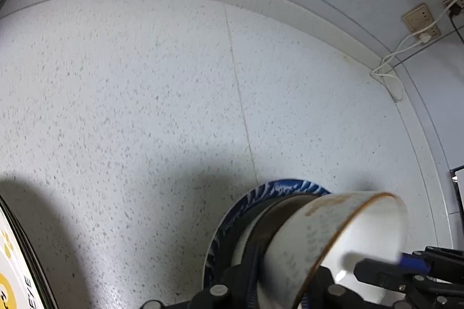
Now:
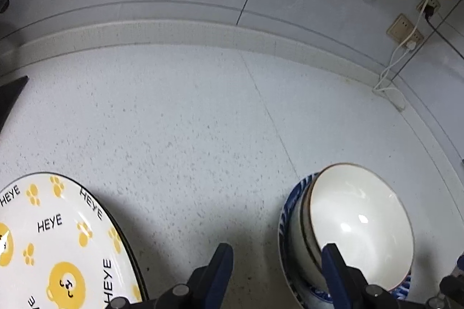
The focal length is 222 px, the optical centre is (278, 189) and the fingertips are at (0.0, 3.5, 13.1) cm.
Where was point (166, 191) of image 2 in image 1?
[94, 183]
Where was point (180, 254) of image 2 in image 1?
[106, 264]
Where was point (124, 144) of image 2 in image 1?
[59, 119]
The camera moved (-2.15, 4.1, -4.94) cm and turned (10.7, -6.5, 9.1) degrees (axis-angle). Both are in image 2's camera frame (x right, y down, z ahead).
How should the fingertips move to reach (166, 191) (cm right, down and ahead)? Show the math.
Same point in image 1: (94, 183)
Lens distortion: too large to triangulate
Depth by eye ≈ 19.3 cm
Right of the camera ≈ -10.7 cm
Down from the camera ≈ 0.1 cm
Offset = (right, down, depth) − fingertips = (-10.7, 0.1, 19.3) − (0.0, 3.5, 13.1) = (-10.7, -3.4, 6.2) cm
Between the fingers? no
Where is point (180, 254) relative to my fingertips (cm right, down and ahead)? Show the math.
Same point in image 1: (106, 264)
Lens distortion: too large to triangulate
Depth by eye ≈ 17.1 cm
Right of the camera ≈ -8.3 cm
Down from the camera ≈ 5.5 cm
Offset = (right, down, depth) − fingertips = (-8.3, 5.5, 17.1) − (0.0, 3.5, 13.1) = (-8.3, 2.0, 4.0) cm
Between the fingers? no
